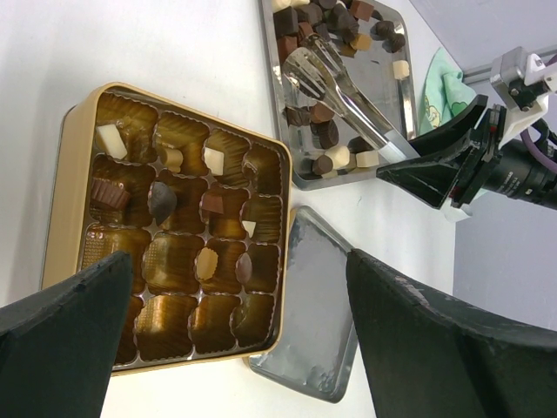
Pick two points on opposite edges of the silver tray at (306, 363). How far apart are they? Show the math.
True size: about 18.8 cm
Edges: (292, 388), (341, 237)
Size in pixels = sqrt((341 - 292)^2 + (388 - 237)^2) = 159 px
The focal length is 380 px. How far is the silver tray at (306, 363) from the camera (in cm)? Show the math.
Distance = focal length * true size / size in pixels = 380 * 18.8 / 159 = 44.9 cm
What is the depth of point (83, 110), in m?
0.24
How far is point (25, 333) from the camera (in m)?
0.07
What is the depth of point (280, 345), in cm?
40.0
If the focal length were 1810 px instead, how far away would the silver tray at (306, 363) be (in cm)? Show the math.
Distance = focal length * true size / size in pixels = 1810 * 18.8 / 159 = 214.0 cm
